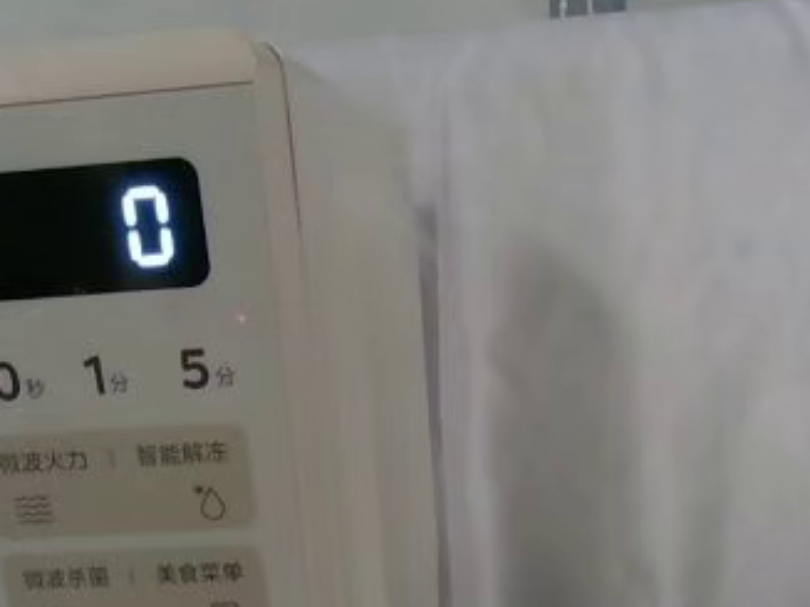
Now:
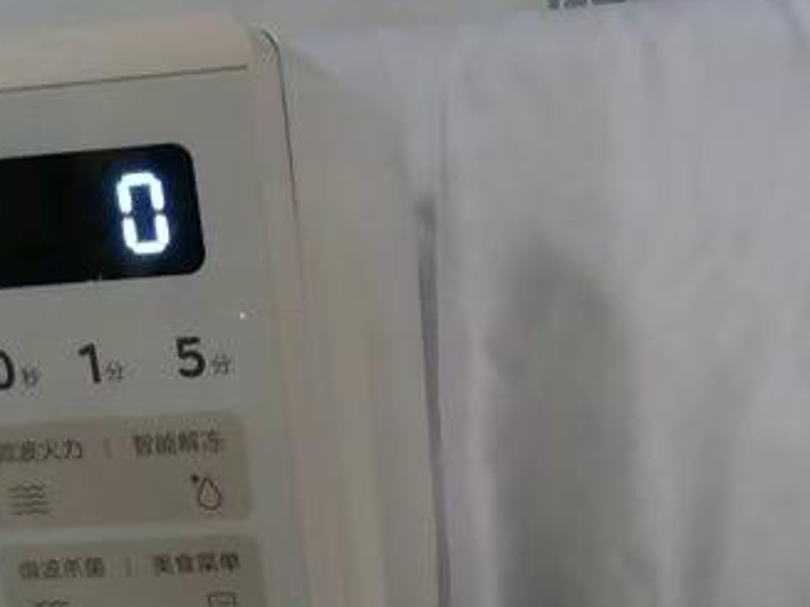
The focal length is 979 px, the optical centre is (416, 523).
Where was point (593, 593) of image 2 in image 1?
[594, 599]
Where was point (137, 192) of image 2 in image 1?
[142, 205]
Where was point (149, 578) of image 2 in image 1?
[153, 587]
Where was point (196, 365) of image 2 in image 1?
[200, 376]
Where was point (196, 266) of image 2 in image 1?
[201, 278]
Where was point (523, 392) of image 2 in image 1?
[524, 399]
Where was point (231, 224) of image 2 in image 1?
[235, 237]
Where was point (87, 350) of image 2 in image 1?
[92, 361]
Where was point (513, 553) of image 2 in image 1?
[514, 560]
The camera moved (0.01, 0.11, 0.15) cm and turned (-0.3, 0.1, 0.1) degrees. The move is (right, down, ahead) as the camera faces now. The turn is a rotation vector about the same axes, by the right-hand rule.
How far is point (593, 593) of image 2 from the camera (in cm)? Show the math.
Same point in image 1: (594, 599)
Lens distortion: small
Corrected for the turn = (594, 599) rotated by (0.3, -0.1, -0.1) degrees = (592, 594)
Parallax in x = 592 − 593 = -1 px, too small to triangulate
Depth ≈ 57.1 cm
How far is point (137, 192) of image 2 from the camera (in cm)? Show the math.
Same point in image 1: (142, 205)
Lens distortion: small
Corrected for the turn = (142, 205) rotated by (0.3, -0.1, -0.1) degrees = (139, 200)
Parallax in y = 200 − 192 = 8 px, too small to triangulate
Depth ≈ 18.3 cm
